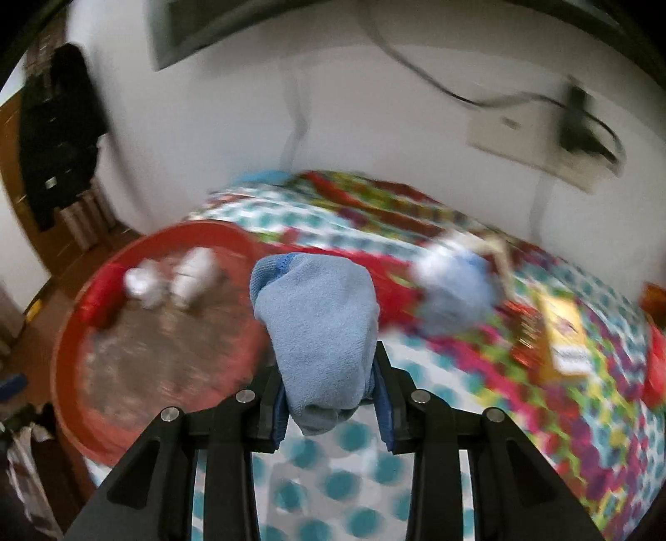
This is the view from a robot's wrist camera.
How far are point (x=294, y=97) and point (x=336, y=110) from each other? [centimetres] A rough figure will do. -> About 8 cm, straight-line.
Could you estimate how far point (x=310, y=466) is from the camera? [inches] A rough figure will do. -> Roughly 6 in.
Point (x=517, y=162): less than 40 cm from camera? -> Yes
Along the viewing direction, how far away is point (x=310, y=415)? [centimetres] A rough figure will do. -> I'd say 8 cm.
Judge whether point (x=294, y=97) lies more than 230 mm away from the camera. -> Yes
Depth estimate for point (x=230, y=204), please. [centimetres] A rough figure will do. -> About 36 cm.
